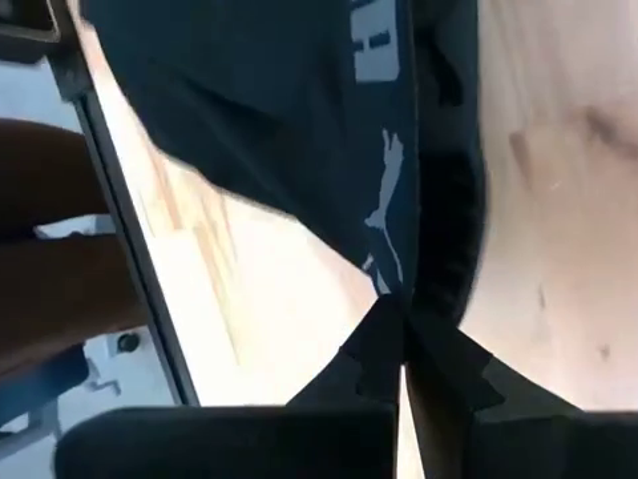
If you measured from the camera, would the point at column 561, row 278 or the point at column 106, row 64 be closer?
point at column 561, row 278

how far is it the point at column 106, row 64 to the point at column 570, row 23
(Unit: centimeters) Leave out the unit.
20.6

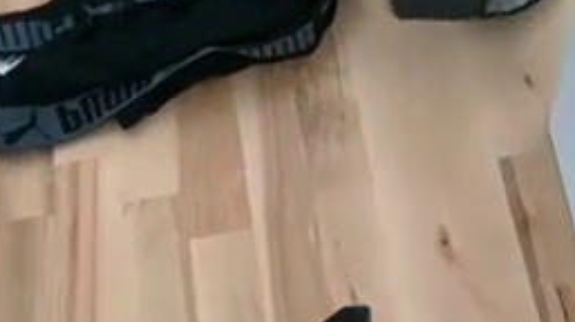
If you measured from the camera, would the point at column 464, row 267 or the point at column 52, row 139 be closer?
point at column 464, row 267

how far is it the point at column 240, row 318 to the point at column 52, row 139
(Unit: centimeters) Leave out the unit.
18.8

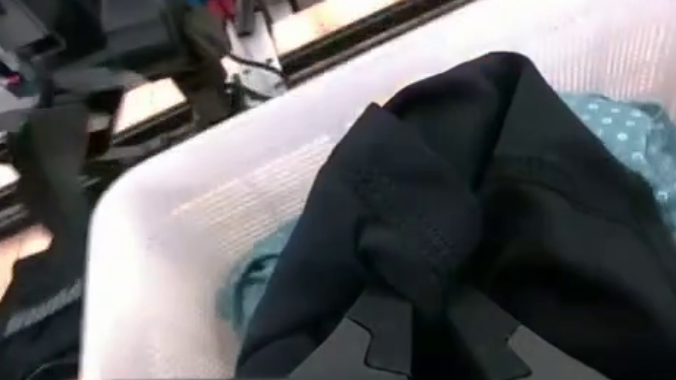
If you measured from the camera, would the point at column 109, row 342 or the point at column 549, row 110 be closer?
point at column 549, row 110

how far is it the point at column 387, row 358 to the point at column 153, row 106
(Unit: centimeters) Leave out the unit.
62.2

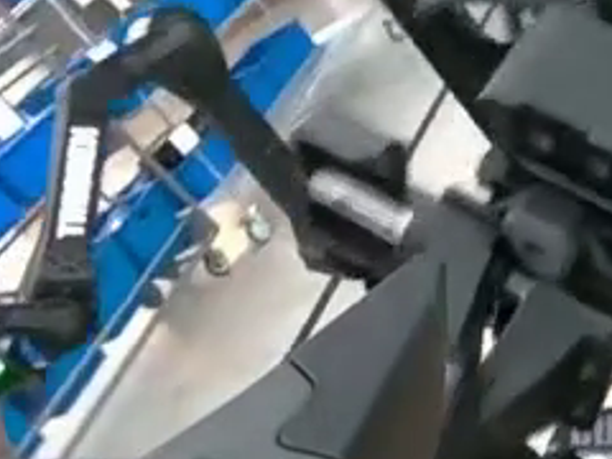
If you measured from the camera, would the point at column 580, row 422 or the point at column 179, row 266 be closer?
point at column 580, row 422

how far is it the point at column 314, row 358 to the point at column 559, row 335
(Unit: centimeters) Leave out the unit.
16.0

